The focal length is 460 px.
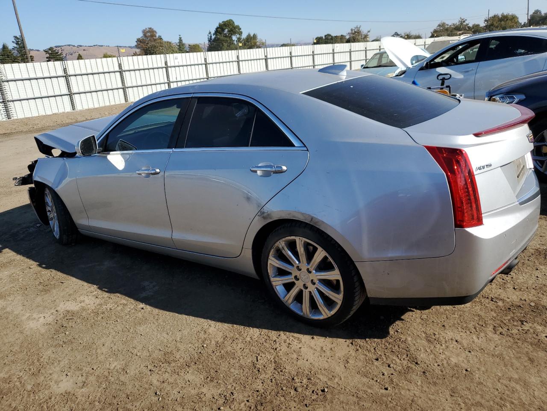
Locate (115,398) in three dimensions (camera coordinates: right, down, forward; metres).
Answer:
(-0.91, 1.10, 2.62)

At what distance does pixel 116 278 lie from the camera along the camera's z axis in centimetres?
414

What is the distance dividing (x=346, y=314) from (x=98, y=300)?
6.96ft

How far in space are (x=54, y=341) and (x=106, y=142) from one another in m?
1.84

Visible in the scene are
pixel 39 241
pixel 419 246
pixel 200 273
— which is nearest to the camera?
pixel 419 246

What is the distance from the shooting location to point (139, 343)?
312 cm

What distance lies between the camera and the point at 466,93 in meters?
8.09

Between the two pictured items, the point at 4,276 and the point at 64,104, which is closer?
the point at 4,276

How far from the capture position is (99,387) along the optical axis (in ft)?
8.93

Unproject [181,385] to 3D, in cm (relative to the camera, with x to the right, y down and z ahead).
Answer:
(-53, 105, 266)

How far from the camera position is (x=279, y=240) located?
9.78ft

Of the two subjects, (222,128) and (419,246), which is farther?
(222,128)

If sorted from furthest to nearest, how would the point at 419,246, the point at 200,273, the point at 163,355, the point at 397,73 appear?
the point at 397,73
the point at 200,273
the point at 163,355
the point at 419,246

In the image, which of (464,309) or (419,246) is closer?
(419,246)

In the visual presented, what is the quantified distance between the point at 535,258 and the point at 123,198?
3493mm

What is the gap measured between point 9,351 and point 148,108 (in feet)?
7.07

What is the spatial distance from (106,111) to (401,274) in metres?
20.8

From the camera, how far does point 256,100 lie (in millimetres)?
3176

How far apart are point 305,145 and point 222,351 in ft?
4.64

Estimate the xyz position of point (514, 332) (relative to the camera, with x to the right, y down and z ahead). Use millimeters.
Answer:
(1486, 779, 2818)

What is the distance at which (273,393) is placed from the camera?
2533mm

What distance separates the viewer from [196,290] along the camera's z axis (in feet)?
12.4

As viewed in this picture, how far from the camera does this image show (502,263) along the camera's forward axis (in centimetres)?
258
